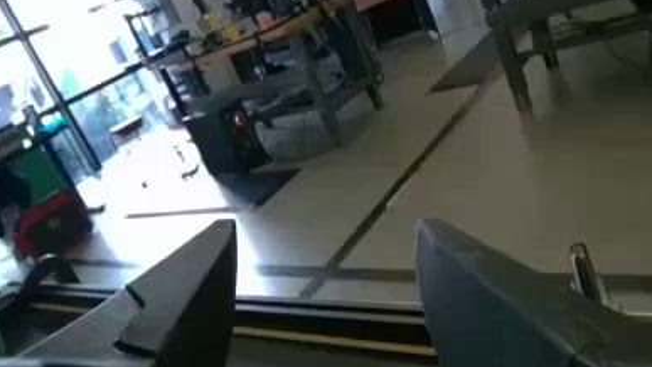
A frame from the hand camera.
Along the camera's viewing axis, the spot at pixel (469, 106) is 132.2 in out.
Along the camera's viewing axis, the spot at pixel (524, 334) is 2.8 in out.
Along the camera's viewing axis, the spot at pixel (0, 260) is 158.6 in out.
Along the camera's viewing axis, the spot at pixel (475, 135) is 115.7 in out.
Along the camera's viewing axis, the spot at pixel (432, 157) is 115.1 in out.
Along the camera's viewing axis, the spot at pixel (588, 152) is 91.6 in out.
